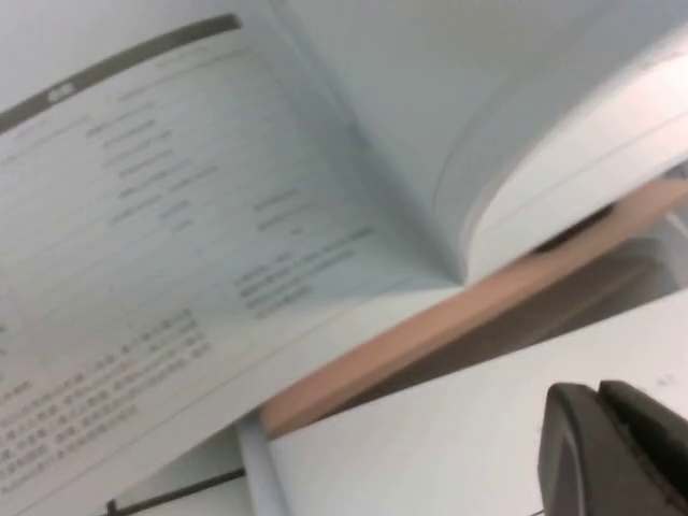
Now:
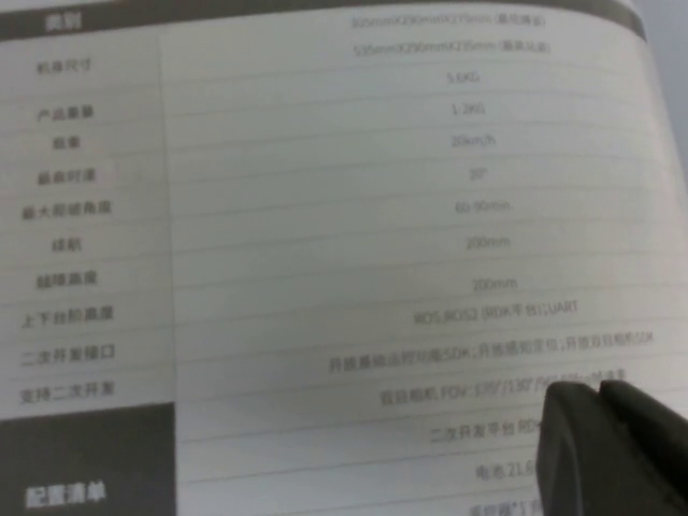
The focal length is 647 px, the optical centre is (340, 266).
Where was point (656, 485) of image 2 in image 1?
on the gripper
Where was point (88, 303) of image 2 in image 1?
out of view
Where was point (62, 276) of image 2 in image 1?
out of view
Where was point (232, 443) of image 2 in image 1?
out of view
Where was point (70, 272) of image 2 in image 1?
out of view
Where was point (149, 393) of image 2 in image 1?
out of view
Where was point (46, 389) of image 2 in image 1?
out of view
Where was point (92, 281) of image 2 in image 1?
out of view
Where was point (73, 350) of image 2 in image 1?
out of view
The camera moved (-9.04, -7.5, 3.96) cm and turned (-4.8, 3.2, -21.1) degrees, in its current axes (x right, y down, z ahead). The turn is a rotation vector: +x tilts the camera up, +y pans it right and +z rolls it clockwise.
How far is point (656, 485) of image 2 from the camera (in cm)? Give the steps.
Match in image 1: it moves with the camera, so can't triangulate
Depth ≈ 7.8 cm
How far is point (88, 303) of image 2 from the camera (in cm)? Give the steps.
Match in image 1: out of view, so can't triangulate
Depth ≈ 14.8 cm
